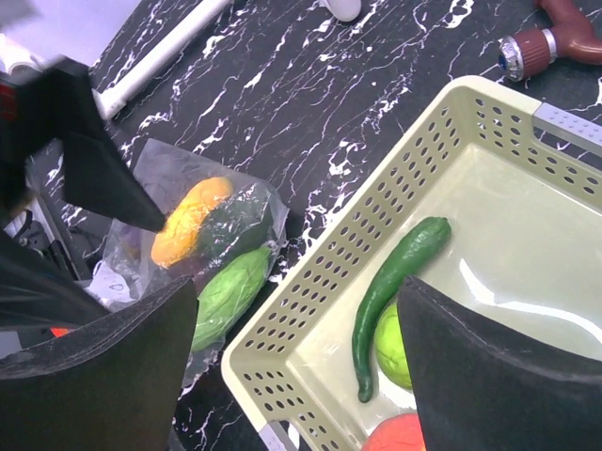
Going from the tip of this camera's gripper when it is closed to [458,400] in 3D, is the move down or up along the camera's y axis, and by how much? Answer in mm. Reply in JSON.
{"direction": "down", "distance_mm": 19}

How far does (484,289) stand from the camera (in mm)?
321

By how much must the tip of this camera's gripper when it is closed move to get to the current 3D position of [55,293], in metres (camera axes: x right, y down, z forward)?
(-0.124, 0.014, 0.057)

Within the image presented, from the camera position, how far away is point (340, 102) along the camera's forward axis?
45.2cm

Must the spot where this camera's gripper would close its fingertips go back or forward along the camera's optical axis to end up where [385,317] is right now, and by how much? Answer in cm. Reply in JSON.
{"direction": "forward", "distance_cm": 15.6}

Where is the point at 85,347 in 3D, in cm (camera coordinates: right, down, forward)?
(-4.3, 2.4, 8.1)

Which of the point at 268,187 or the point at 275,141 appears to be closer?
the point at 268,187

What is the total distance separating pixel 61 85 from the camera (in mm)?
245

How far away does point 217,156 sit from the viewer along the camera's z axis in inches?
20.33

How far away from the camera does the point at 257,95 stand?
0.52 meters

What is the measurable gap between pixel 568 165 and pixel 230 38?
47.0 cm

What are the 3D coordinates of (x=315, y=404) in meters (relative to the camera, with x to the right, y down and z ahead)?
(0.013, 0.155, 0.350)

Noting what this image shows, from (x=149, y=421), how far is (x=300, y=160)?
1.225ft

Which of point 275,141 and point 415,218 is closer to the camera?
point 415,218

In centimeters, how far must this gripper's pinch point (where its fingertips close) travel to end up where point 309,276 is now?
17.9

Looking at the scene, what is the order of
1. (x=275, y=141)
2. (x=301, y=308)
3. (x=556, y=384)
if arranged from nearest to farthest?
(x=556, y=384) → (x=301, y=308) → (x=275, y=141)

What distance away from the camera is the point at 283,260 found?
42.2 cm

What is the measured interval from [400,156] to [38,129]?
24.3 centimetres

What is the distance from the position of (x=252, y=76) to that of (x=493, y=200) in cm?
34.4

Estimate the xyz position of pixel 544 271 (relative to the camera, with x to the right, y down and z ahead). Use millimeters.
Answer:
(184, 34, 305)

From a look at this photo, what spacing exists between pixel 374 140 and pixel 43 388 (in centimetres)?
39.0

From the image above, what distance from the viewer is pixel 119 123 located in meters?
0.65

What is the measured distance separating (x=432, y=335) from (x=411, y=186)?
0.25m

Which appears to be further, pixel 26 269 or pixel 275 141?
pixel 275 141

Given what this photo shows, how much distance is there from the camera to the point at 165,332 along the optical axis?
0.11 m

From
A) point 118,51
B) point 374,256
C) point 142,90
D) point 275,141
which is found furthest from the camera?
point 118,51

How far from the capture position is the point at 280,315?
0.33 meters
